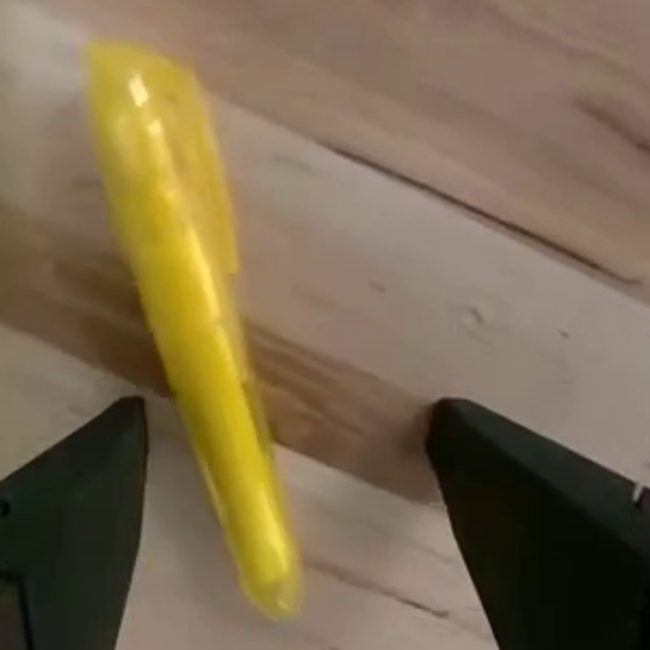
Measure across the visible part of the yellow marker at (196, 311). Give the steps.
True span ≈ 8.5 cm
Opposite edges: (130, 46), (273, 616)
Span in the image = √((273 - 130)² + (616 - 46)²) = 588 px
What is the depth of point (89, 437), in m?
0.091
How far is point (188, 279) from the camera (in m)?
0.093
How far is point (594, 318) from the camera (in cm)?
10.5
